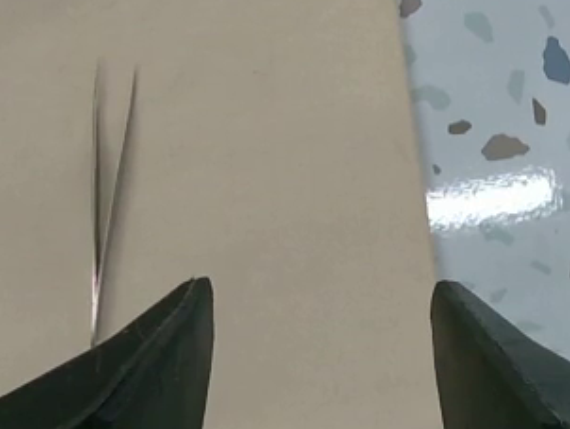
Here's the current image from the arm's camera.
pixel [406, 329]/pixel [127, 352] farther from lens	Pixel [406, 329]
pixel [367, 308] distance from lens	34.8 centimeters
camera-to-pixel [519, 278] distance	34.3 centimeters
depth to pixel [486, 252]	34.1 centimeters
